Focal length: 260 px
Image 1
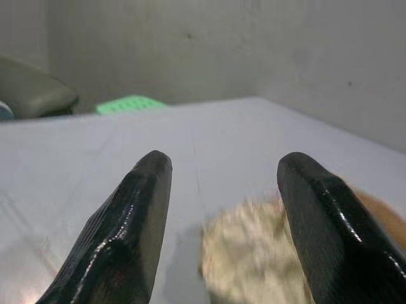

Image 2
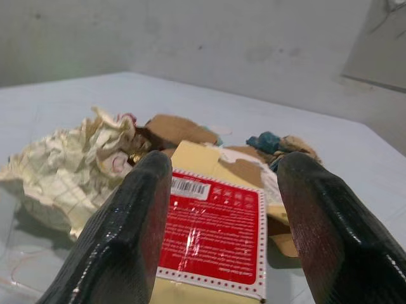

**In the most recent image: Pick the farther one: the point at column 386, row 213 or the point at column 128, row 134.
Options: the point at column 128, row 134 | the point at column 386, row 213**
the point at column 386, row 213

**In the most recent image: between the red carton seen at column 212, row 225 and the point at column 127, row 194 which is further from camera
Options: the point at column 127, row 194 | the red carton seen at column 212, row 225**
the red carton seen at column 212, row 225

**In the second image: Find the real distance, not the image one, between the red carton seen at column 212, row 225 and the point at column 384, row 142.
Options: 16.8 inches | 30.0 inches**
30.0 inches

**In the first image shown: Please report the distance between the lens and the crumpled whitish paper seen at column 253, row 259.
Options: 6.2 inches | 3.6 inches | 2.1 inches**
6.2 inches

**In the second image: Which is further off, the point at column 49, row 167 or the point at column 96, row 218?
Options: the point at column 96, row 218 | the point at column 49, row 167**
the point at column 49, row 167

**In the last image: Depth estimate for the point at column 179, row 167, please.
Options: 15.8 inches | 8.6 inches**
8.6 inches

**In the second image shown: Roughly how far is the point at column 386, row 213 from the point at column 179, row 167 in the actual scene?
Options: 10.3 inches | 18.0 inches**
10.3 inches

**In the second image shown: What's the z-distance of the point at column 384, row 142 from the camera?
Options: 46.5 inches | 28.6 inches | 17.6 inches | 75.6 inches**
28.6 inches

